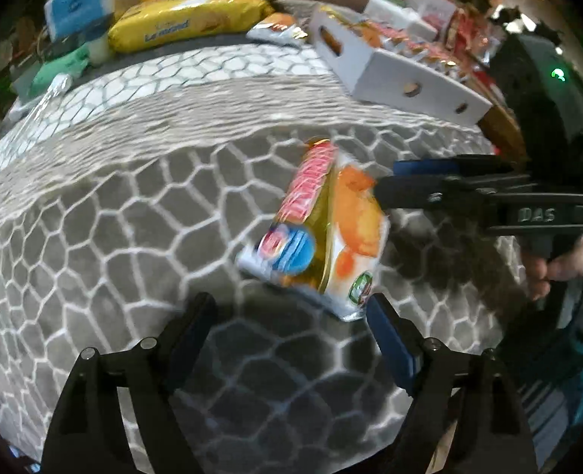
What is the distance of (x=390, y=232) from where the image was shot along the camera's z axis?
0.15 meters

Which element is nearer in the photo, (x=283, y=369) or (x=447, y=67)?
(x=283, y=369)

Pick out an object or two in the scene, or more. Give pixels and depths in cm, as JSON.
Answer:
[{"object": "grey honeycomb-patterned tablecloth", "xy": [121, 219], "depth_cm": 11.9}, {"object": "snack packet", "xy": [321, 226], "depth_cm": 10.6}]

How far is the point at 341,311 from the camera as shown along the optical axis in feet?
0.36

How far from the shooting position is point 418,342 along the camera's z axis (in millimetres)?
72

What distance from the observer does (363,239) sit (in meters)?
0.11

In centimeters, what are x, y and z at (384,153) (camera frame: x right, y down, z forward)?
(8.2, -7.3, 18.4)

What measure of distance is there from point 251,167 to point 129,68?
0.23 metres

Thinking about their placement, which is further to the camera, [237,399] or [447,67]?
[447,67]

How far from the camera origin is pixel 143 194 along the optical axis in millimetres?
128

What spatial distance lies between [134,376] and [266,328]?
0.246 feet

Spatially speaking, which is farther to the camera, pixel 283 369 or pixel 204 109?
pixel 204 109

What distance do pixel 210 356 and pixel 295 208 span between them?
0.09 meters

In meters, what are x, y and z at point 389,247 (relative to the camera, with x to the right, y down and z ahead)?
(0.067, 0.007, 0.150)

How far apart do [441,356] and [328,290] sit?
0.06 meters

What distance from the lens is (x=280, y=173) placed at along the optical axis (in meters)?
0.15

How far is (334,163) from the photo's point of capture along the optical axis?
12.1cm

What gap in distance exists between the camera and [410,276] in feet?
0.48
